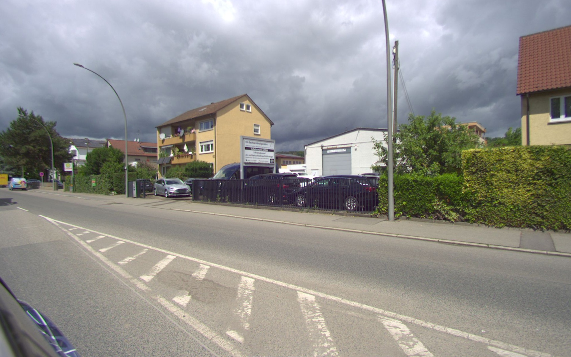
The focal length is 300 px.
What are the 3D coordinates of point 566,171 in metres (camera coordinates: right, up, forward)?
(7.07, 0.15, 7.34)

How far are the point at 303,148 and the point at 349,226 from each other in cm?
2935

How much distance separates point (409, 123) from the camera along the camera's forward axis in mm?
10879

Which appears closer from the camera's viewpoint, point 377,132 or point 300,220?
point 300,220

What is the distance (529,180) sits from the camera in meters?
7.81

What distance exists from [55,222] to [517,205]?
1460 cm

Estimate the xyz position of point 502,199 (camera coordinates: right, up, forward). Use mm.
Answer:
(6113, -581, 8205)

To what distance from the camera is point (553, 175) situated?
7.61m

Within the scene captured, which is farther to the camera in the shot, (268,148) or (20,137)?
(20,137)

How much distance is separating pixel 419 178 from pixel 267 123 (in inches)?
1376

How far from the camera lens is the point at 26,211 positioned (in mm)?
14916

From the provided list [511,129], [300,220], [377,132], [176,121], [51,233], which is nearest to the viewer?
[51,233]

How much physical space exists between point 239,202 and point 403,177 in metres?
8.50

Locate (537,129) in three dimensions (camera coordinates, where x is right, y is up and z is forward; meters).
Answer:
(15.15, 2.76, 17.55)

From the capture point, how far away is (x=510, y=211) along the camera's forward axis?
8.13 m

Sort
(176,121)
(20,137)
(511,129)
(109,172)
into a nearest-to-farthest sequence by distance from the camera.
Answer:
(109,172) → (176,121) → (20,137) → (511,129)

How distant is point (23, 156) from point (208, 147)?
32.2 meters

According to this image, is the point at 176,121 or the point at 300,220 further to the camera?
the point at 176,121

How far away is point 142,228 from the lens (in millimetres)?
9160

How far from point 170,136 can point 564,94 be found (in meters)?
41.9

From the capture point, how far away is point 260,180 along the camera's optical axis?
47.4 ft

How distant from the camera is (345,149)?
3460 cm

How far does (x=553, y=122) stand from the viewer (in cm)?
1708
